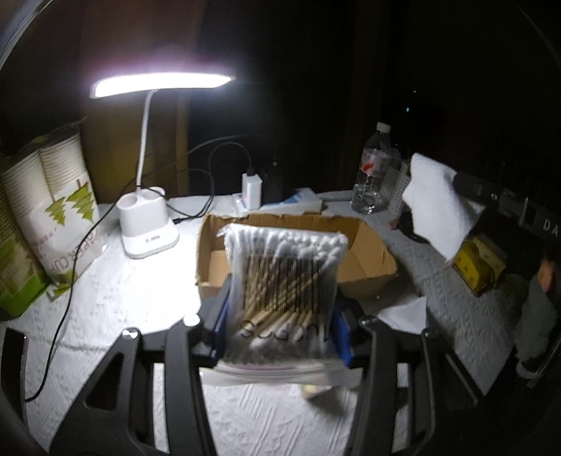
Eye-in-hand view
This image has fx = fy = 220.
Distance of the point at (352, 240) from the lens?
a: 37.1 centimeters
b: 180.4 centimeters
c: 62.8 centimeters
d: 106.5 centimeters
-> a: 37.1 centimeters
Order the point at (115, 326) and the point at (438, 284) by distance to the camera: which is closest?
a: the point at (438, 284)
b: the point at (115, 326)
-> b: the point at (115, 326)
how far behind the point at (218, 332), depth-wise, is the point at (366, 196)?
a: 22.7 centimeters
b: 71.6 centimeters
c: 127.1 centimeters
d: 40.3 centimeters
-> d: 40.3 centimeters
Depth to the point at (188, 309), please.
a: 11.6 centimeters
b: 5.5 centimeters
c: 24.5 centimeters
-> c: 24.5 centimeters
I want to know how far the point at (188, 309) is from the point at (366, 196).
a: 43.5 centimeters
b: 163.5 centimeters
c: 84.3 centimeters
-> a: 43.5 centimeters
Does the point at (379, 183) fall at a range of less than 96 centimeters from the camera?
a: Yes
b: No
-> a: Yes
How far is the point at (379, 183) located from the point at (115, 326)?
a: 27.9 centimeters
b: 226.1 centimeters
c: 56.1 centimeters
d: 112.6 centimeters
-> c: 56.1 centimeters
